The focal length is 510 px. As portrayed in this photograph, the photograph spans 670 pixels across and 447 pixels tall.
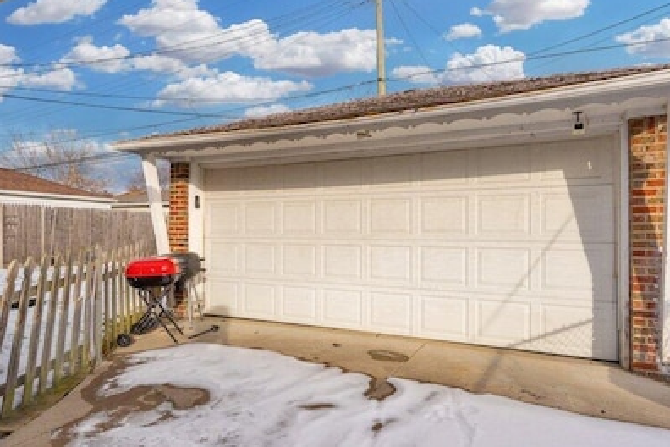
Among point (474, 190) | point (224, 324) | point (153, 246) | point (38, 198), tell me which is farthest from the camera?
point (38, 198)

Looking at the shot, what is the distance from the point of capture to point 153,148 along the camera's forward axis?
7005 mm

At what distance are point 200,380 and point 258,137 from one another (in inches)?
118

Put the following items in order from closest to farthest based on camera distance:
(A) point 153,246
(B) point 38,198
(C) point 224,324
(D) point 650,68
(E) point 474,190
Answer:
(D) point 650,68 < (E) point 474,190 < (C) point 224,324 < (A) point 153,246 < (B) point 38,198

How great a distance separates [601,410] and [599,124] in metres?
2.72

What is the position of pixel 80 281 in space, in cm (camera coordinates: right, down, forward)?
(-249, 57, 497)

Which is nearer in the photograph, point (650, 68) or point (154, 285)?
point (650, 68)

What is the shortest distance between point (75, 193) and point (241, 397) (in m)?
21.7

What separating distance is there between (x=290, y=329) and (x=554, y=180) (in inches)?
143

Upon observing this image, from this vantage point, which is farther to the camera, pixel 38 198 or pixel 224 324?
pixel 38 198

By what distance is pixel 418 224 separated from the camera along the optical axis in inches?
237

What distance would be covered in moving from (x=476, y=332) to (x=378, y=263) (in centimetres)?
140

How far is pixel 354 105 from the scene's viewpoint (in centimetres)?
718

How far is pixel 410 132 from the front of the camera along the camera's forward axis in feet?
18.7

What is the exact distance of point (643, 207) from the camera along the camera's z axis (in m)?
4.75

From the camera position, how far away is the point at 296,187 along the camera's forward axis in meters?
6.85

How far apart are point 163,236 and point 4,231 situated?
8.91 m

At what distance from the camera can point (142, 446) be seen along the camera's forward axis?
311 centimetres

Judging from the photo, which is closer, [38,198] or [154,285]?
[154,285]

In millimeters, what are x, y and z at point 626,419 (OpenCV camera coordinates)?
(2067, 1385, 3595)

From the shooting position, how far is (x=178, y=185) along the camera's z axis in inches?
292

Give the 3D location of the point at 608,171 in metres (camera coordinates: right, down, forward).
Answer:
(2.73, -0.51, 5.10)

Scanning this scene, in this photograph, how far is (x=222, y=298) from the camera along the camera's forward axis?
7.41m
